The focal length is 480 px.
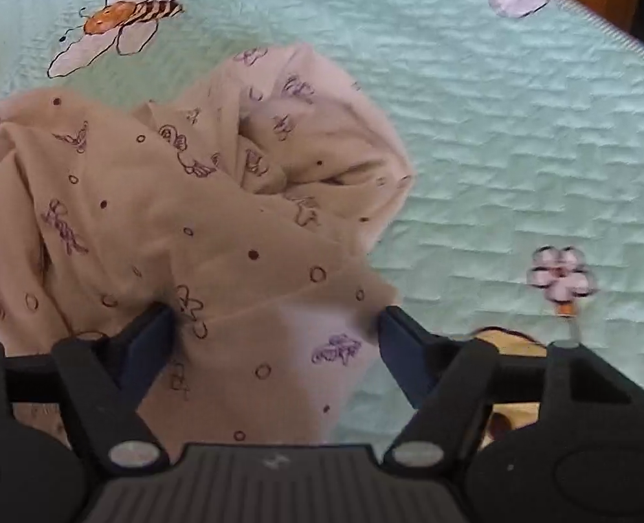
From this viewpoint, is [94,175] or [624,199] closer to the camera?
[94,175]

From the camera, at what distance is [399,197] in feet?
0.705

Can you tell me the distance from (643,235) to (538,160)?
0.232ft

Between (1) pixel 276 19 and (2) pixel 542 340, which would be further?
(1) pixel 276 19

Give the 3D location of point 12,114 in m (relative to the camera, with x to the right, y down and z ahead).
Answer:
(-0.117, -0.053, 0.149)

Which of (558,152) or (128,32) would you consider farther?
(128,32)

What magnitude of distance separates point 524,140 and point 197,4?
0.984 ft

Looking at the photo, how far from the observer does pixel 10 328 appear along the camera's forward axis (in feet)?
0.396

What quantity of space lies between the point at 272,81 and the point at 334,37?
150 mm

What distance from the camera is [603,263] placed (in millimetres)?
197

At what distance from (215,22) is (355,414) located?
31.6cm

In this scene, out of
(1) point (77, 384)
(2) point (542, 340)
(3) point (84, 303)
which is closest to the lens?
(1) point (77, 384)

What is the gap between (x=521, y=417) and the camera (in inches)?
5.87

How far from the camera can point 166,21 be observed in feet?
1.173

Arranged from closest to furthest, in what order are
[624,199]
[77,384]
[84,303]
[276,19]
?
[77,384], [84,303], [624,199], [276,19]

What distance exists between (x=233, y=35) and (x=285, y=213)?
0.253 metres

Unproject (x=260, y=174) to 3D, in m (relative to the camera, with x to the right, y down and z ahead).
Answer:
(-0.022, -0.032, 0.172)

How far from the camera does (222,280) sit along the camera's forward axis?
4.88 inches

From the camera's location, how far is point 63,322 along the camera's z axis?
5.04 inches

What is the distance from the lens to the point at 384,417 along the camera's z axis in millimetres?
173

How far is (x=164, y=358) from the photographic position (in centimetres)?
11.8

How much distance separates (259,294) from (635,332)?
161mm

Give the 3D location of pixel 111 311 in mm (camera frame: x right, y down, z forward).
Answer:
(-60, 16, 128)
